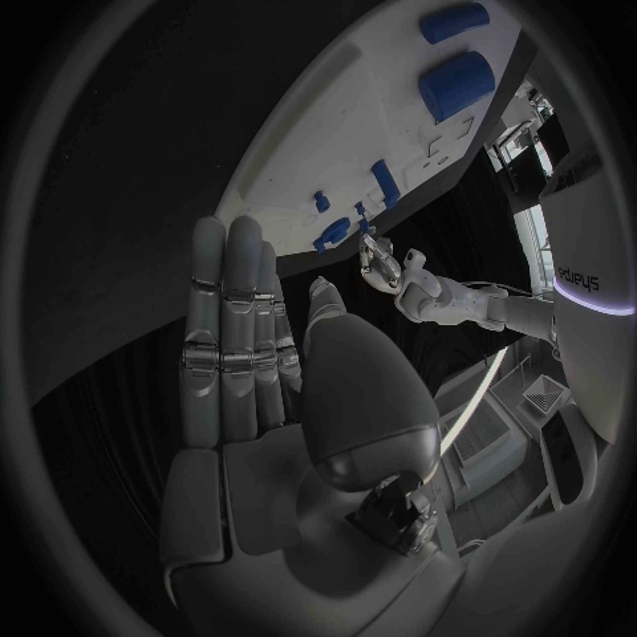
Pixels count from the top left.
Question: At what distance from the camera does point [259, 128] appear? (Unit: cm) Leave out the unit.
Answer: 8.7

Question: Please tell me the depth of point [426, 343] as seen from the camera. (Unit: cm) Leave out the unit.
Answer: 134.0

Question: which is nearer, point [331, 250] or point [358, 158]
Answer: point [358, 158]

Question: farther from camera: point [449, 356] than point [377, 157]?
Answer: Yes.

Question: the depth at point [377, 203]? (Unit: cm) Leave out the unit.
Answer: 29.6

Question: what's the real distance point [377, 203] to point [358, 158]
(Unit: cm) Leave out the unit.
Answer: 18.7

